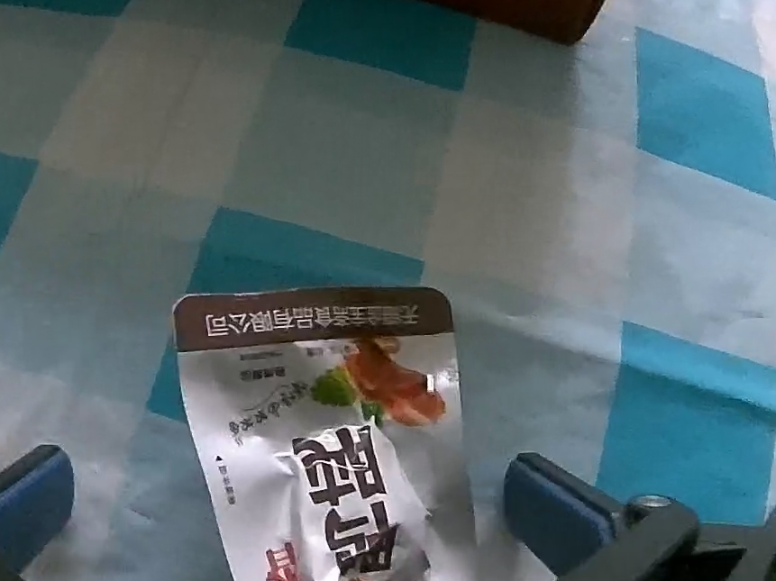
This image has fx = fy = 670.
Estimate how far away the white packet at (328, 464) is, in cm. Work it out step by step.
True size ≈ 5.2 cm
Edge pixels: (206, 477), (461, 450)
Size in pixels = √((461 - 206)² + (477 - 450)²) = 256 px
Depth = focal length × true size / size in pixels = 670 × 5.2 / 256 = 13.6 cm
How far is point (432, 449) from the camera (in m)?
0.13
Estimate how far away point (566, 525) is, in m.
0.10
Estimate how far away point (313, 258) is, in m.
0.17
